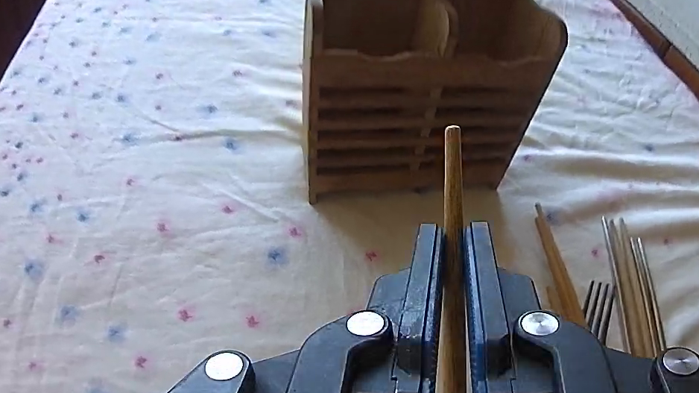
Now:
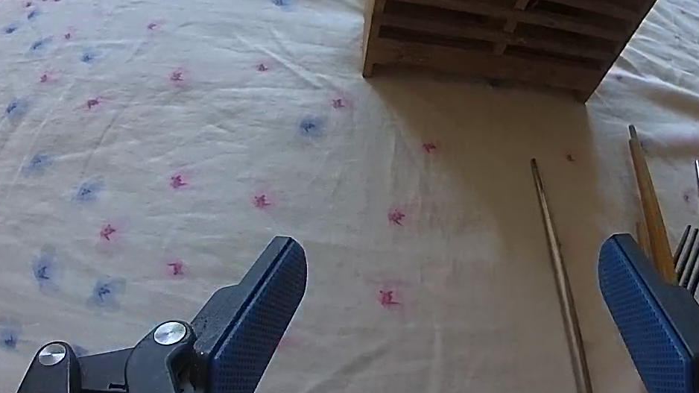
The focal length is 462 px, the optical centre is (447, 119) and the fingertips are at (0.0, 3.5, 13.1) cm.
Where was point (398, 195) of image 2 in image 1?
[353, 299]
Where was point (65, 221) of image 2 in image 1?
[104, 358]
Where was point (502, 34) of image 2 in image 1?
[415, 156]
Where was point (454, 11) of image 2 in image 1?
[372, 148]
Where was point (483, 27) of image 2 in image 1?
[398, 155]
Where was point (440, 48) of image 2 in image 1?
[367, 174]
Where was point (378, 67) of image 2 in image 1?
[321, 195]
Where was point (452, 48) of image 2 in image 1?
[377, 172]
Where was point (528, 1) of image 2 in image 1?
[430, 130]
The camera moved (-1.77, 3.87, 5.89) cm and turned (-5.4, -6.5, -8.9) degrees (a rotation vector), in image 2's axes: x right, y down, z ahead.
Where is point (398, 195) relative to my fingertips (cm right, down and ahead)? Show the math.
Same point in image 1: (353, 299)
Lens distortion: too large to triangulate
Depth by eye ≈ 20.2 cm
Right of the camera = (x - centre x) * depth / focal length = (398 - 447) * 20.2 / 462 = -2.1 cm
Down from the camera = (y - centre y) * depth / focal length = (195 - 119) * 20.2 / 462 = 3.3 cm
From the fingertips = (right, down, depth) - fingertips = (-2.1, 3.3, 20.2) - (0.0, 3.5, 13.1) = (-2.1, -0.2, 7.1) cm
Between the fingers? no
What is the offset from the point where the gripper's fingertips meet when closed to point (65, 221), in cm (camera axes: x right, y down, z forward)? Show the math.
Same point in image 1: (104, 358)
Lens distortion: too large to triangulate
Depth by eye ≈ 14.0 cm
Right of the camera ≈ -16.0 cm
Down from the camera ≈ 4.3 cm
From the fingertips = (right, down, depth) - fingertips = (-16.0, 4.3, 14.0) - (0.0, 3.5, 13.1) = (-16.0, 0.8, 0.9) cm
Between the fingers? no
